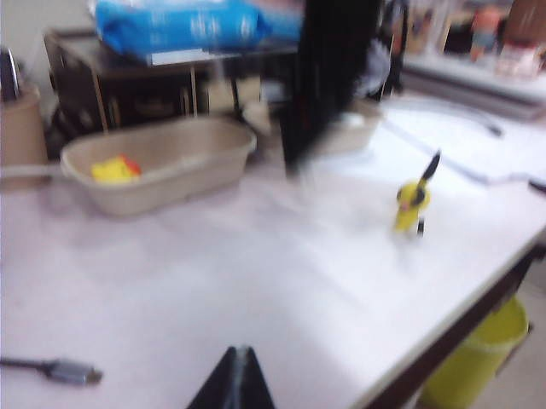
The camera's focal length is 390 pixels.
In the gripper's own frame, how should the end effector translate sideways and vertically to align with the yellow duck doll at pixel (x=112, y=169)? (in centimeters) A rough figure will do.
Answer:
To center the yellow duck doll at pixel (x=112, y=169) on the tool axis, the gripper moves 15 cm to the left and 7 cm down.
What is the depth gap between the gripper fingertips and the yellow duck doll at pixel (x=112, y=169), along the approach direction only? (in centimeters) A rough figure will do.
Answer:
The yellow duck doll at pixel (x=112, y=169): 27 cm.
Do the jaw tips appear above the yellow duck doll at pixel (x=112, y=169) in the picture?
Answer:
No.
